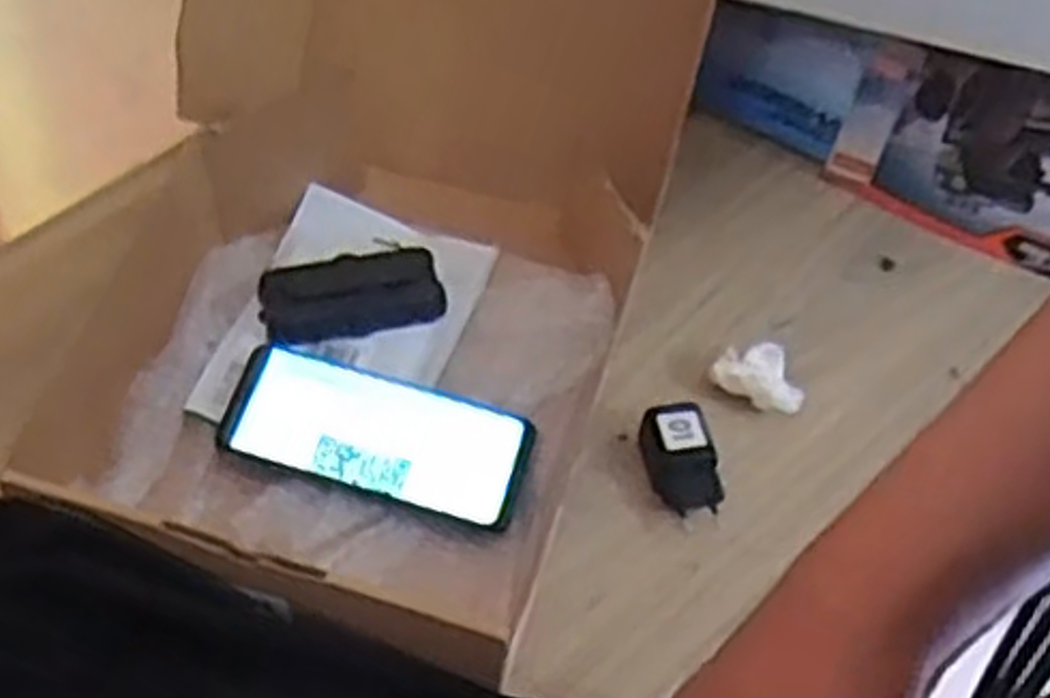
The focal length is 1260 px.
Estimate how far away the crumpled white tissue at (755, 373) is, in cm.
76.1
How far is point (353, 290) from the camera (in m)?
0.772
